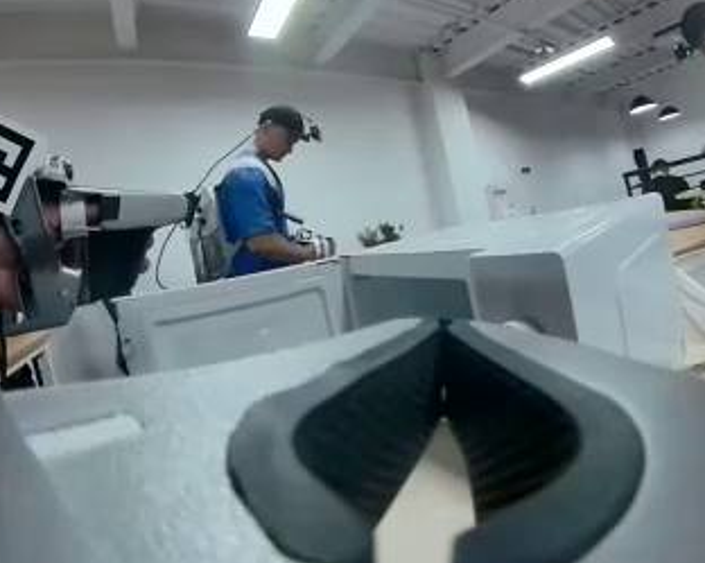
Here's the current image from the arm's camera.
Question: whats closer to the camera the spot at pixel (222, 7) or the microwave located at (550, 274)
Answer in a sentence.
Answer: Checking the spot at pixel (222, 7) against the microwave located at (550, 274), the one with less depth is the microwave located at (550, 274).

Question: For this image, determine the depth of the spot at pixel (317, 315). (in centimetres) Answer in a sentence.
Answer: From where the picture was taken, the spot at pixel (317, 315) is about 54.6 centimetres away.

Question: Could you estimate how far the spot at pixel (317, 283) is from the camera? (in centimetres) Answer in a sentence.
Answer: The camera is separated from the spot at pixel (317, 283) by 54.0 centimetres.

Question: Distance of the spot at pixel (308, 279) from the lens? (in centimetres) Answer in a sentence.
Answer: The distance from the camera to the spot at pixel (308, 279) is 53.5 centimetres.

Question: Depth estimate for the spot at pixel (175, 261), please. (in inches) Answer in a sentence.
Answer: In camera coordinates, the spot at pixel (175, 261) has a depth of 99.4 inches.

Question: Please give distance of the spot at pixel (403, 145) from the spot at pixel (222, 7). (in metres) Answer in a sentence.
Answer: The distance from the spot at pixel (403, 145) to the spot at pixel (222, 7) is 2.062 metres.

